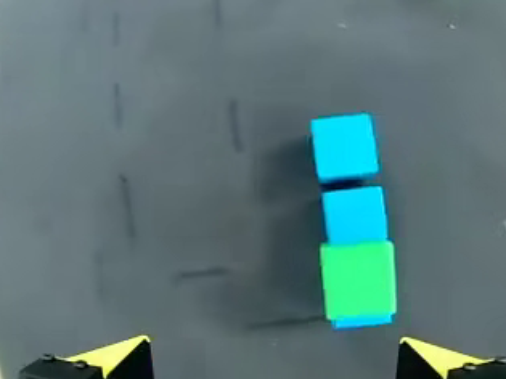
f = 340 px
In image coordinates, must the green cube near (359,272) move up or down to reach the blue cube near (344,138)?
up
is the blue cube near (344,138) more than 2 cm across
yes
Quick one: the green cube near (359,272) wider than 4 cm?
no
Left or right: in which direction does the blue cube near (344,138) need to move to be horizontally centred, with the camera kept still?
left
